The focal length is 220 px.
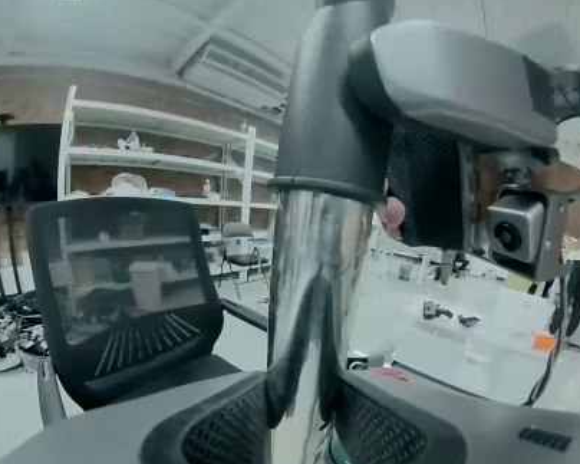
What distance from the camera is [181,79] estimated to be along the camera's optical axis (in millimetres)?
2627

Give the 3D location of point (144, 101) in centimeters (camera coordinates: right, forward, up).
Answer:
(-188.4, 242.1, 176.2)

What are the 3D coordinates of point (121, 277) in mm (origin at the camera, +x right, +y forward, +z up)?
(-456, 499, -109)

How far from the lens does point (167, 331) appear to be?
0.56 metres

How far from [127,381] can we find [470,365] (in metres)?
1.95

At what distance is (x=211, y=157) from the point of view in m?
3.21

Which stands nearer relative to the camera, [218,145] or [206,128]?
[206,128]

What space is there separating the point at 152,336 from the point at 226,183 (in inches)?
124.23

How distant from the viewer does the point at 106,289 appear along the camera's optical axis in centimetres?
45.9

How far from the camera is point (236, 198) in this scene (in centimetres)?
359.4

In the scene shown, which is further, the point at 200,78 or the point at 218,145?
the point at 218,145

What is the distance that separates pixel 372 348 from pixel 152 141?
3.44m

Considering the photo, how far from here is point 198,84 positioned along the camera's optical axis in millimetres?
2793

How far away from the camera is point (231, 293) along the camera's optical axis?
2471mm

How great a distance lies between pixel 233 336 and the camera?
161.2 cm

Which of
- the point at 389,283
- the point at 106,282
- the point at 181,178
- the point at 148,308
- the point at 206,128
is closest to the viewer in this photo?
the point at 106,282

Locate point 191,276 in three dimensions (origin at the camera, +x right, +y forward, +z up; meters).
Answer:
(-0.315, 0.654, -0.135)

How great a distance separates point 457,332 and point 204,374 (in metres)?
1.53

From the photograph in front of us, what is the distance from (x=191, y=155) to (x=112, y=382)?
3112 millimetres

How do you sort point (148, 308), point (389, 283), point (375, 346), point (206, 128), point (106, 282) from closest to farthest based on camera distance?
point (106, 282) → point (148, 308) → point (375, 346) → point (206, 128) → point (389, 283)

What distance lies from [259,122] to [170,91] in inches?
62.35

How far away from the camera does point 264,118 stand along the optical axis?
3.85m
